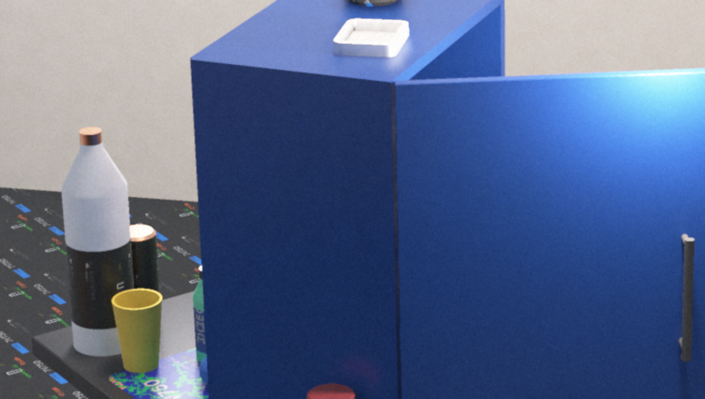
What's the range from the camera to the tray at [371, 37]? [feet] 9.1
Less than 6.2 feet from the camera: is that where the bottle at [96, 244] is? no
Between the cup at [139, 328] and pixel [361, 129], what's closest to the camera? pixel [361, 129]
Who's closer to the camera, pixel [564, 135] or pixel [199, 328]? pixel [564, 135]
I want to know how far pixel [273, 371] is from the camera. [feet] 9.3
Estimate how far from the lens pixel [516, 312] is. [feet] 9.0
